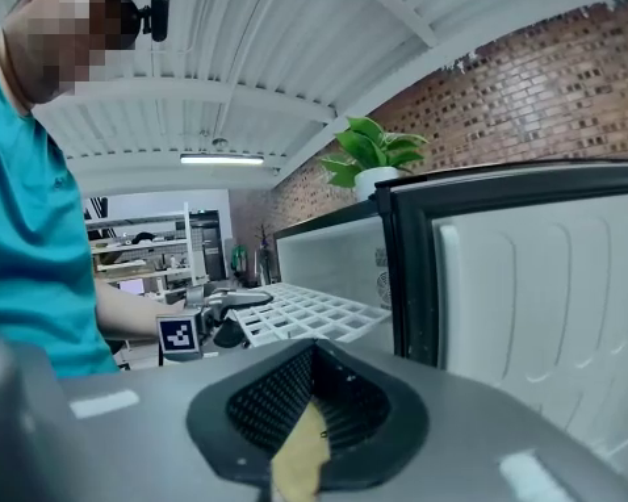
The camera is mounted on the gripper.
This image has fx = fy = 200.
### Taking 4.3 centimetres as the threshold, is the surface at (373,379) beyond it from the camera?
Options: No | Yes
Yes

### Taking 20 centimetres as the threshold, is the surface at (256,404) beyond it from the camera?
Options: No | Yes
No

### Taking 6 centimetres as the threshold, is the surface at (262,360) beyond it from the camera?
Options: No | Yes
Yes

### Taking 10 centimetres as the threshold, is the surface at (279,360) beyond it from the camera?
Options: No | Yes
No

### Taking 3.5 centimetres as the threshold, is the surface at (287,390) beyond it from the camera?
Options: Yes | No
Yes

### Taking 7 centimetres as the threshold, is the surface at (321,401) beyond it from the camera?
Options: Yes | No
Yes

